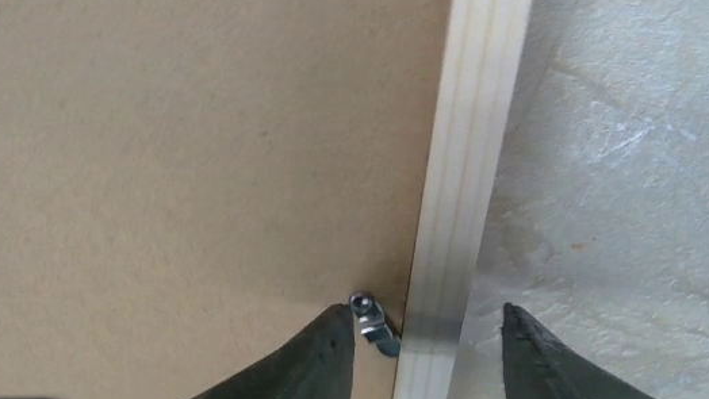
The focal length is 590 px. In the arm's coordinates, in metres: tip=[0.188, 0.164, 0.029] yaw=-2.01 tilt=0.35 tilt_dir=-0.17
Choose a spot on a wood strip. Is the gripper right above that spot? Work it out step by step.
Wood strip: at (422, 388)
Going straight down, the gripper lands at: (430, 307)
Gap right in the picture: about -0.002 m
Gap up in the picture: about -0.031 m
Picture right, in the arm's axes = (cos(yaw), sin(yaw)) = (cos(-2.01), sin(-2.01)) = (-0.425, -0.905)
Picture up, in the arm's axes = (-sin(yaw), cos(yaw)) = (0.905, -0.425)
Move = gap right * picture right + gap up * picture up = -0.002 * (-0.425, -0.905) + (-0.031) * (0.905, -0.425) = (-0.027, 0.015) m
Goal = tip + move = (0.188, 0.164) + (-0.027, 0.015) = (0.161, 0.179) m
Length of the move = sqrt((-0.027)^2 + 0.015^2) = 0.031 m
Lined up (within 0.02 m)? 0.031 >= 0.02, so no
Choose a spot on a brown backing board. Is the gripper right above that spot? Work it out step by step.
Brown backing board: at (148, 53)
Going straight down, the gripper lands at: (430, 307)
Gap right in the picture: about -0.066 m
Gap up in the picture: about 0.063 m
Picture right, in the arm's axes = (cos(yaw), sin(yaw)) = (cos(-2.01), sin(-2.01)) = (-0.425, -0.905)
Picture up, in the arm's axes = (-sin(yaw), cos(yaw)) = (0.905, -0.425)
Move = gap right * picture right + gap up * picture up = -0.066 * (-0.425, -0.905) + 0.063 * (0.905, -0.425) = (0.085, 0.033) m
Goal = tip + move = (0.188, 0.164) + (0.085, 0.033) = (0.273, 0.197) m
Length of the move = sqrt(0.085^2 + 0.033^2) = 0.091 m
Lined up (within 0.02 m)? 0.091 >= 0.02, so no
